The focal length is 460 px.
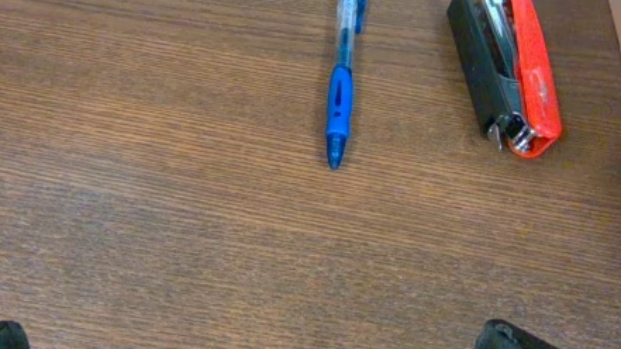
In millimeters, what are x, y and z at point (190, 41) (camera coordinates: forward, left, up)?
(244, 65, 72)

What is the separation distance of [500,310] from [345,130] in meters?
0.10

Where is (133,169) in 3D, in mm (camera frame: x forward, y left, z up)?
(203, 82, 2)

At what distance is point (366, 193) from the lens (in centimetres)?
21.5

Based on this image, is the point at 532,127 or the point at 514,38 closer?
the point at 532,127

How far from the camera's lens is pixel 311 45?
0.834ft

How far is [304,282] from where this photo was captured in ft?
0.63

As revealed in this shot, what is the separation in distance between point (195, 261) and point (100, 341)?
0.156 feet

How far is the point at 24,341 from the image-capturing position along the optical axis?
0.09 m

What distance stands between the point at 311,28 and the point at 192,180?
115mm

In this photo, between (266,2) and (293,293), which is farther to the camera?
(266,2)

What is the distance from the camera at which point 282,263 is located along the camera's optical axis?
193 millimetres

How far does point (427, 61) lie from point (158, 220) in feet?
0.55

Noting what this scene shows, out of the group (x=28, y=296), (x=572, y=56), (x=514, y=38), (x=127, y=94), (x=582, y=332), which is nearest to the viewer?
(x=28, y=296)

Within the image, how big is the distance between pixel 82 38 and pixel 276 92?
109 millimetres

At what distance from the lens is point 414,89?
0.818 ft

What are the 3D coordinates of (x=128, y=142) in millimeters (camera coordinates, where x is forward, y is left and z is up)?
(209, 86, 15)

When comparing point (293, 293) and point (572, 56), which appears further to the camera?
point (572, 56)

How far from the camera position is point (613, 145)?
25.0cm

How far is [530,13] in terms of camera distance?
25.9cm

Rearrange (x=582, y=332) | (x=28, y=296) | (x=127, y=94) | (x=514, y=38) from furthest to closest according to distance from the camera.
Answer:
1. (x=514, y=38)
2. (x=127, y=94)
3. (x=582, y=332)
4. (x=28, y=296)

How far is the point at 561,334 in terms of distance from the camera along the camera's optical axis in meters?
0.20

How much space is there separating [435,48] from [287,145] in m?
0.11
